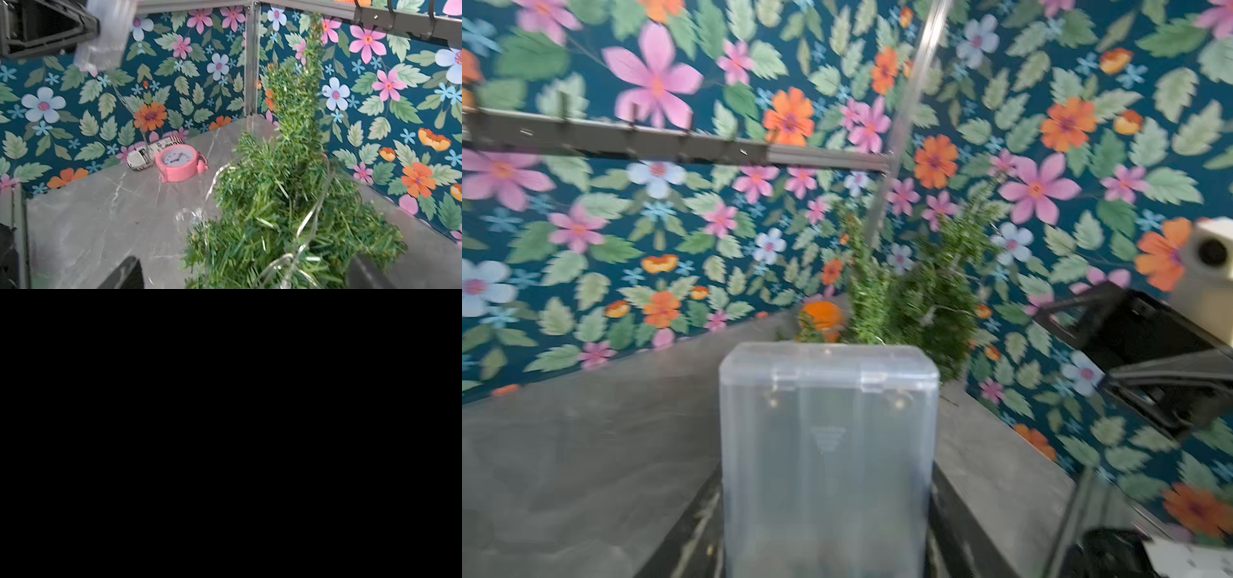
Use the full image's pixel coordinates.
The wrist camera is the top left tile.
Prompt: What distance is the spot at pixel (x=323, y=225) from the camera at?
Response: 24.8 centimetres

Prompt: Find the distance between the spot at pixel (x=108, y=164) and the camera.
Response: 87.4 centimetres

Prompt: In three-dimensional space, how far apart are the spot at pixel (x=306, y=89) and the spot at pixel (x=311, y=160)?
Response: 6.0 centimetres

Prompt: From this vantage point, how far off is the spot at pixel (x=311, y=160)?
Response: 24.2 centimetres

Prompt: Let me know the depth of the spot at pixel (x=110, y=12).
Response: 24.5 centimetres

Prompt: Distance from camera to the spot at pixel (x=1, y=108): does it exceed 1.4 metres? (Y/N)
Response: N

